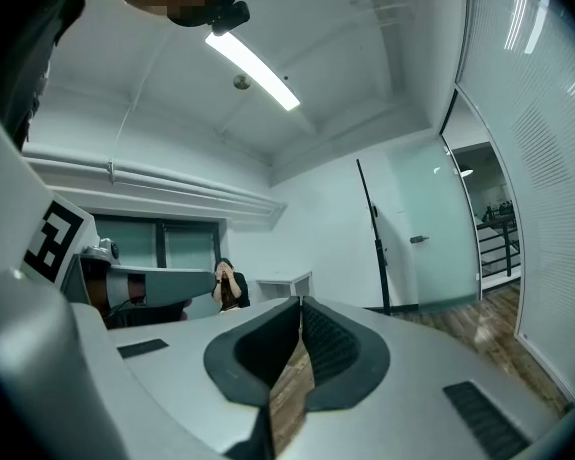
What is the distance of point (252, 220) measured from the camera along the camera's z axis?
2.77m

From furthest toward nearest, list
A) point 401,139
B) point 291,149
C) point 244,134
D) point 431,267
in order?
point 291,149
point 244,134
point 401,139
point 431,267

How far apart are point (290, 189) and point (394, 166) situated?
6.048ft

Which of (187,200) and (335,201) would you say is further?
(335,201)

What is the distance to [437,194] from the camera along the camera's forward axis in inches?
54.75

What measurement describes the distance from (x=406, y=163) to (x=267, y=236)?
105.62 inches

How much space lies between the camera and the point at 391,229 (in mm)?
1796

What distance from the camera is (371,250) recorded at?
1968 millimetres

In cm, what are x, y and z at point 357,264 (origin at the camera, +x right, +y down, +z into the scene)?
(103.7, 52.5, 209.2)

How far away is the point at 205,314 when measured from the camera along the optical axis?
6.697 feet

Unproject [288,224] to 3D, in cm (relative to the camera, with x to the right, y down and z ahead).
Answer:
(1.8, -10.4, 287.0)

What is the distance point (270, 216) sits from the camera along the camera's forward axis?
124.02 inches

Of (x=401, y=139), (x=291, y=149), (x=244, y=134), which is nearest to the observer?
(x=401, y=139)

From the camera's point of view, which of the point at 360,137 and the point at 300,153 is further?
the point at 300,153

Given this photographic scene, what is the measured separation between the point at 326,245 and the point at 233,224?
155.7 cm

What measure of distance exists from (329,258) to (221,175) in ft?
7.34

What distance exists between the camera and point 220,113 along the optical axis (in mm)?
1977

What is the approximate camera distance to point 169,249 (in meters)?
1.85

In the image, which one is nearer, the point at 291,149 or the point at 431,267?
the point at 431,267

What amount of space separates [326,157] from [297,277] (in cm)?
210.6

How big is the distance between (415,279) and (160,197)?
11.432ft

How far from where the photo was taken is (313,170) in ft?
8.40

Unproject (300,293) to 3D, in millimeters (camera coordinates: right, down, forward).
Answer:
(230, 1179, 2685)
